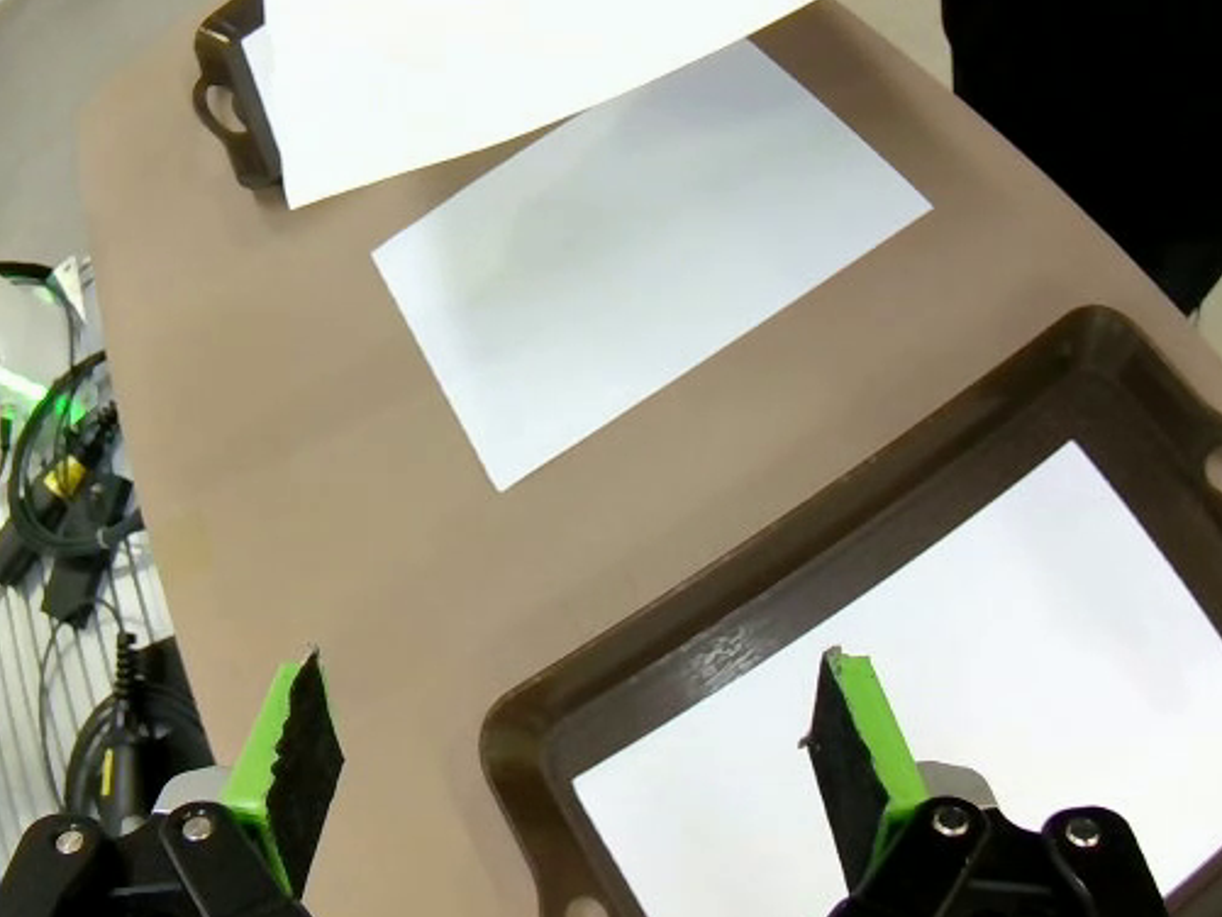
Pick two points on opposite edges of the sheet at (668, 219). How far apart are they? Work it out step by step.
Physical span ≈ 29.3 cm
Opposite edges: (435, 371), (830, 115)
Span in pixels = √((830 - 435)² + (371 - 115)²) = 471 px
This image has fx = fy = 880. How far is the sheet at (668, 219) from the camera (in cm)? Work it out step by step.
Distance = focal length × physical span / span in pixels = 880 × 29.3 / 471 = 54.7 cm
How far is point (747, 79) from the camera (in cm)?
54.7
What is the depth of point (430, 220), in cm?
57.9
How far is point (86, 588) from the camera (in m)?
0.711
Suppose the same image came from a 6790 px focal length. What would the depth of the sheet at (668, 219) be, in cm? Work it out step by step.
Distance = focal length × physical span / span in pixels = 6790 × 29.3 / 471 = 422.4 cm
